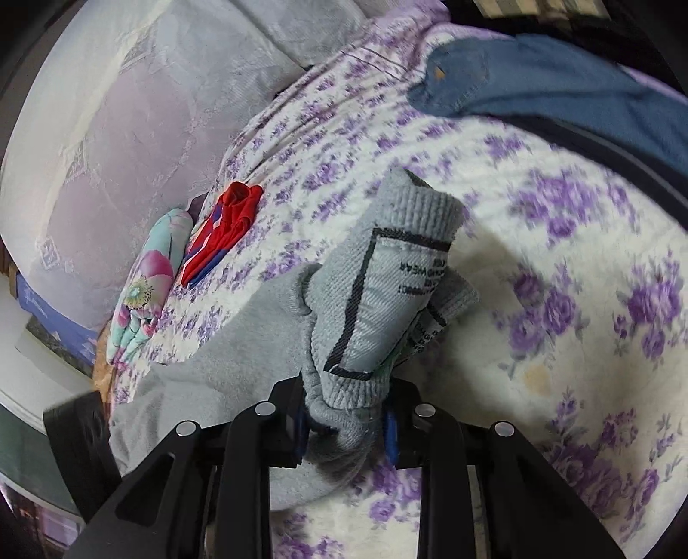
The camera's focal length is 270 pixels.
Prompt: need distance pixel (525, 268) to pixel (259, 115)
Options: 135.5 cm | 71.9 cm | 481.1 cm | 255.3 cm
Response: 71.9 cm

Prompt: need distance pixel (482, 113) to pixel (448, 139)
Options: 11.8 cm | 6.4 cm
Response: 6.4 cm

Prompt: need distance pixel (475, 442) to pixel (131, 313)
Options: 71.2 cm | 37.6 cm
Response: 71.2 cm

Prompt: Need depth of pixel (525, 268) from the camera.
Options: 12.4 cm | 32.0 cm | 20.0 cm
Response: 12.4 cm

